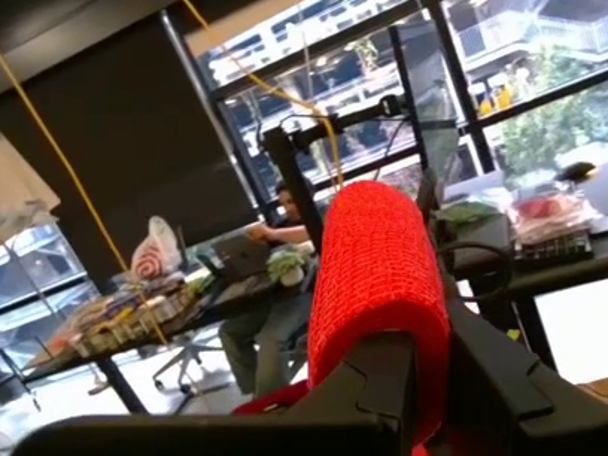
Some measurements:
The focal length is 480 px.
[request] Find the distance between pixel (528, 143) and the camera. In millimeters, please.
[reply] 3303 mm
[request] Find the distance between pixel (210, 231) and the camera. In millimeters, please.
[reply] 3698 mm
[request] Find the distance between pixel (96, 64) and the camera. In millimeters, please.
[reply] 3612 mm
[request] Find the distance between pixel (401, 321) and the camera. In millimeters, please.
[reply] 85 mm
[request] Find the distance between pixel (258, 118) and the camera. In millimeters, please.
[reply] 3582 mm
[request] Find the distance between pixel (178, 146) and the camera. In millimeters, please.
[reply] 3615 mm
